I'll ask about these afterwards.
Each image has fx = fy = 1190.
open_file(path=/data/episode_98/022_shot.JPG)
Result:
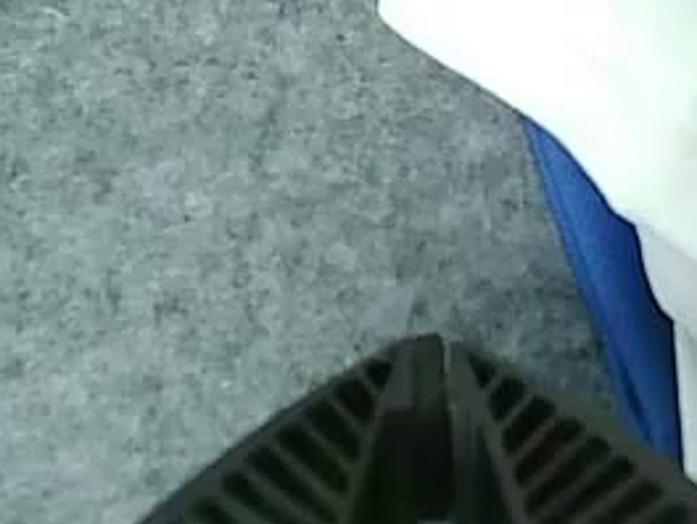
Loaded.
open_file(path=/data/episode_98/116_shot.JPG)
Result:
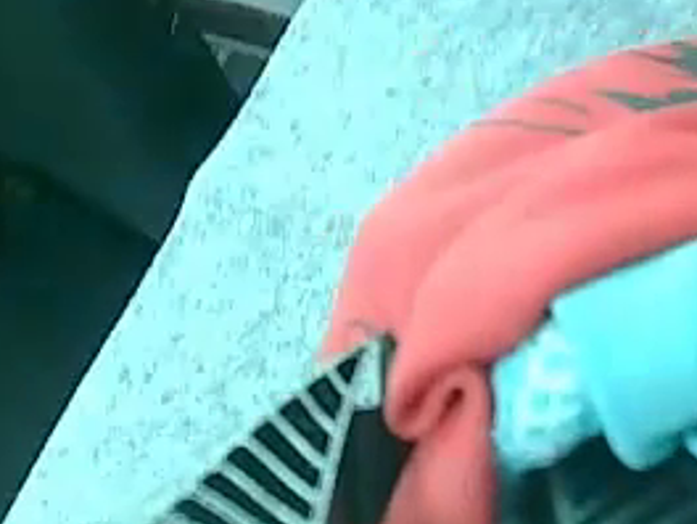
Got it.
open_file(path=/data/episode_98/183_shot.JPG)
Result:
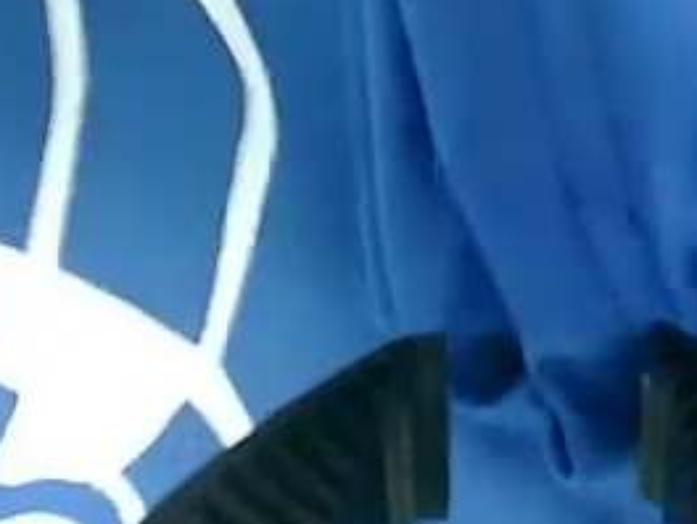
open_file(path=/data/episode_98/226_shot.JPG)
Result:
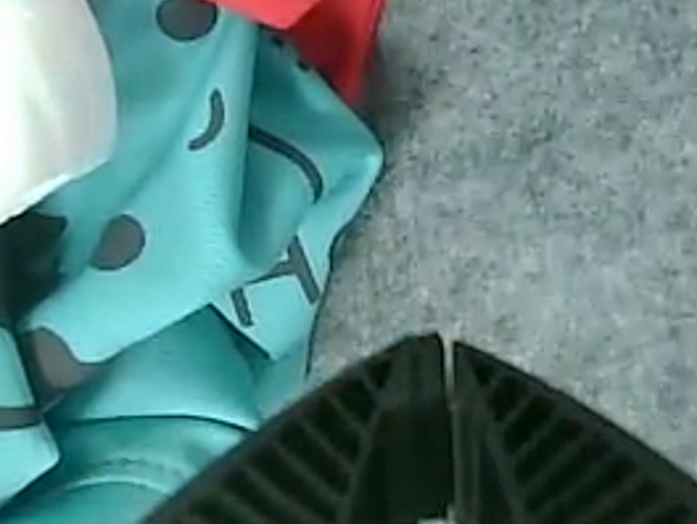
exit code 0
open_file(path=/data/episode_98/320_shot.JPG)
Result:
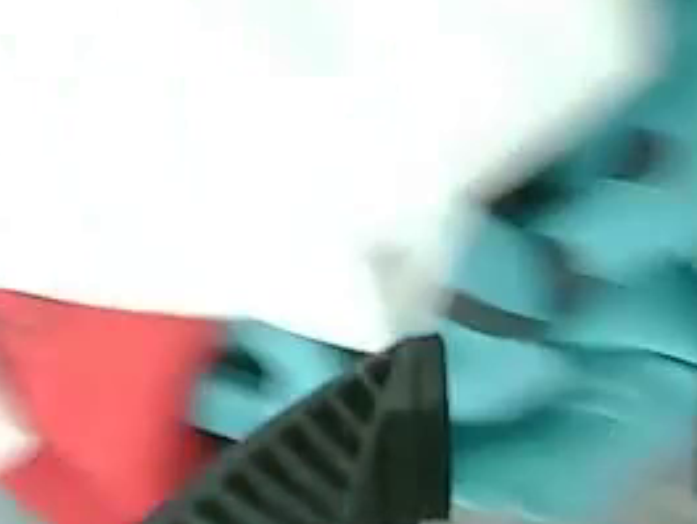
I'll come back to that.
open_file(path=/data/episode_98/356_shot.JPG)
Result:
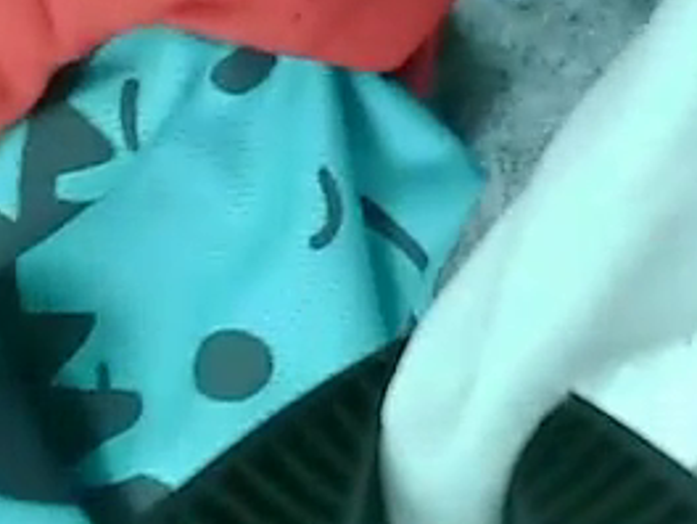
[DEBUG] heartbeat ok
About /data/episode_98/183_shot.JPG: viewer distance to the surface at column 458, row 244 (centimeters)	12.6
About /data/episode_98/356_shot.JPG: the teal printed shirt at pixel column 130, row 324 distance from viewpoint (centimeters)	16.4
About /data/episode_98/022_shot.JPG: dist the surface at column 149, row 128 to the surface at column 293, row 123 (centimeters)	2.0
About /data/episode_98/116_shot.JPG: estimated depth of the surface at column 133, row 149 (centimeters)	77.1
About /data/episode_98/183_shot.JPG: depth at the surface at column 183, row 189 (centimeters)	13.2
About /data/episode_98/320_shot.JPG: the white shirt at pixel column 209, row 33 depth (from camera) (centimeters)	15.4
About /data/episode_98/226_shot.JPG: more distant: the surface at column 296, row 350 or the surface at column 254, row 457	surface at column 296, row 350
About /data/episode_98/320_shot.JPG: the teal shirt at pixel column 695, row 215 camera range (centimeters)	17.0
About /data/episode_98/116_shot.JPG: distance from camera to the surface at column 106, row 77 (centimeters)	72.4
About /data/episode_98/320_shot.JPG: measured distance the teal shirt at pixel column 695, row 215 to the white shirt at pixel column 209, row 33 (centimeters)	7.4
